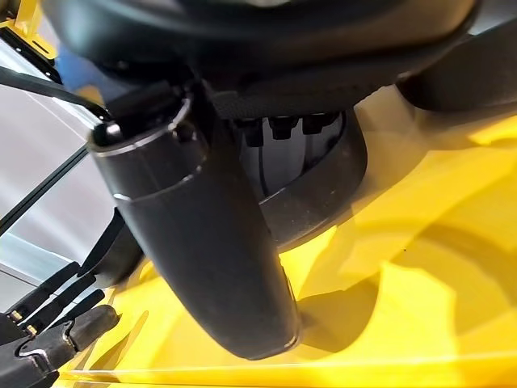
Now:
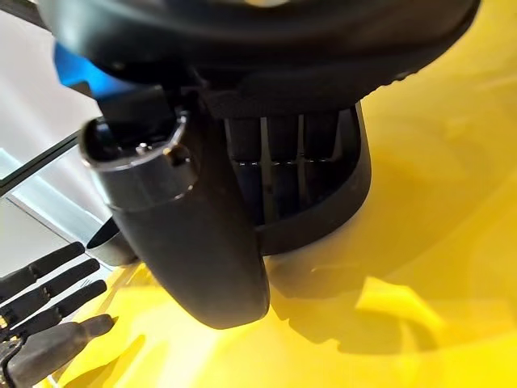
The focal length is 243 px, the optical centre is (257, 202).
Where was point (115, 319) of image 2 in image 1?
[120, 315]
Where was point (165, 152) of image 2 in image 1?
moved
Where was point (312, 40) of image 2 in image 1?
on the gripper
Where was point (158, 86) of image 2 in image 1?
on the gripper
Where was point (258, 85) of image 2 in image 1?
on the gripper
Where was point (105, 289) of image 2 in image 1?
[105, 298]
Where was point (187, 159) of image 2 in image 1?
on the gripper
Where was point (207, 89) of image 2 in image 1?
on the gripper
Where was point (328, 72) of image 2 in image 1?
on the gripper
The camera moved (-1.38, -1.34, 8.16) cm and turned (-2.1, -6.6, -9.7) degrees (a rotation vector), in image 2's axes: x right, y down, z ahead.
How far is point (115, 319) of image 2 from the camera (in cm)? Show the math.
In image 1: (120, 315)
Lens distortion: small
Corrected for the turn = (120, 315) rotated by (2.1, 6.6, 9.7) degrees = (142, 278)
Parallax in y = 278 - 319 = -41 px
Pixels from centre = 278 - 202 = 76 px
Depth = (focal length * move down - pixels from centre * move ahead) / parallax = (243 * (-1.34) - 76 * 8.16) / (-41) = (-325.62 - 620.16) / (-41) = -945.78 / (-41) = 23.1 cm
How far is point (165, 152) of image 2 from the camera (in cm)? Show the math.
In image 1: it moved, so can't triangulate
Depth by eye ~ 4.6 cm
